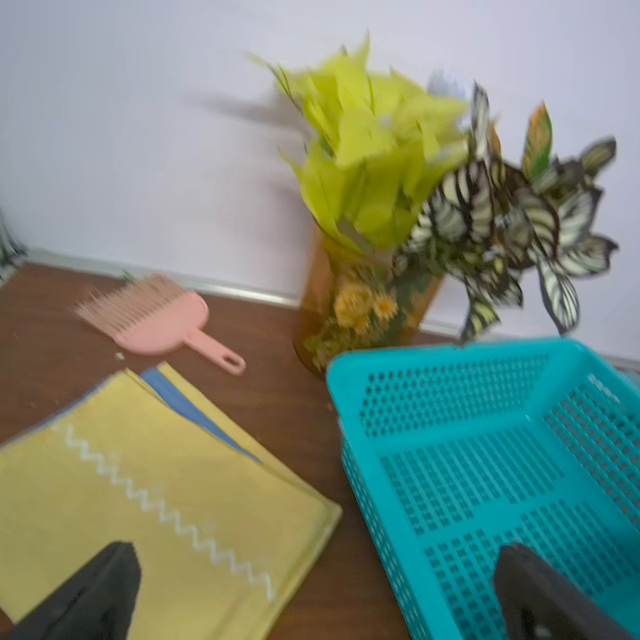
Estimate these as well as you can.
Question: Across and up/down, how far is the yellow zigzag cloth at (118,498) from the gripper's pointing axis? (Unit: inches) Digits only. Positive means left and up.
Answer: (6.2, -6.0)

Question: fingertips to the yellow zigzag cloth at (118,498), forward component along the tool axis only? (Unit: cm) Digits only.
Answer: 13.3

